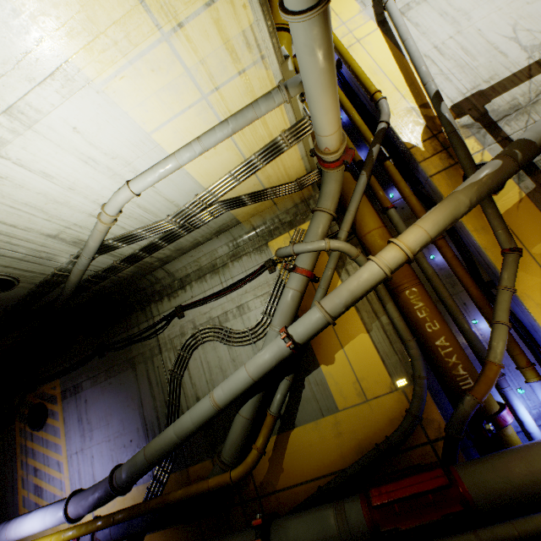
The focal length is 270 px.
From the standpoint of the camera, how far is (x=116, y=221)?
18.4 ft

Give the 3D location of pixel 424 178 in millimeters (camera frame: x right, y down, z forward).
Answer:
(3856, -2293, 6762)

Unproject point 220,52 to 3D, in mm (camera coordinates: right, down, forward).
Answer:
(-666, -2882, 3582)

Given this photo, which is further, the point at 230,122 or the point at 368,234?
the point at 368,234

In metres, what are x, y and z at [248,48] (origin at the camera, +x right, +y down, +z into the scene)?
(-0.30, -3.00, 3.66)

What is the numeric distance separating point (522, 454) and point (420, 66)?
8.32 metres

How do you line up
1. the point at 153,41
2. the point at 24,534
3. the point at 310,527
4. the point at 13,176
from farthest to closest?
1. the point at 24,534
2. the point at 310,527
3. the point at 13,176
4. the point at 153,41

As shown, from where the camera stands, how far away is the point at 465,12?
23.8 feet

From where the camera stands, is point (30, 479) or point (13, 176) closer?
point (13, 176)

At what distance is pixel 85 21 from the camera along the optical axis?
286 cm

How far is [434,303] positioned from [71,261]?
316 inches

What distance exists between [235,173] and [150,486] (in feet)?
26.1

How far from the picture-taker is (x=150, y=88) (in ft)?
12.0

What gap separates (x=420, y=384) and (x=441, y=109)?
20.4 ft

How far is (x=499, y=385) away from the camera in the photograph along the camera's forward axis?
530cm

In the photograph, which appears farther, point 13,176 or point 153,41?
point 13,176

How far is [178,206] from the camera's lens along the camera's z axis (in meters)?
5.94

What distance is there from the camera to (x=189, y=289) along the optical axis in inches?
314

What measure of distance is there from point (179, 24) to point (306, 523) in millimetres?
7703

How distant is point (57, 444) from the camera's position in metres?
8.21

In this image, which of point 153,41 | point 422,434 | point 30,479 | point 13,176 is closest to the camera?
point 153,41

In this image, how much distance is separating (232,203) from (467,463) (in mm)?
6574

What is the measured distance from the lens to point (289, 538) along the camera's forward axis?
472cm
